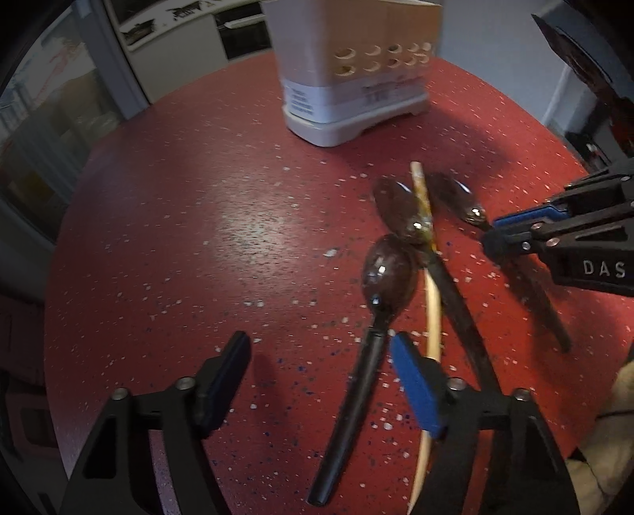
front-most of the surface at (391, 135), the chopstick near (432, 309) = the chopstick near (432, 309)
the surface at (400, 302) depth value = 13.0 centimetres
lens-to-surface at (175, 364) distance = 13.1 centimetres
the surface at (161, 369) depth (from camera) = 13.0 centimetres
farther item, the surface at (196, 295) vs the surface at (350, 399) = the surface at (196, 295)
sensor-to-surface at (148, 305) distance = 15.0 centimetres
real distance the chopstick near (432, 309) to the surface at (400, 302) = 1.8 centimetres
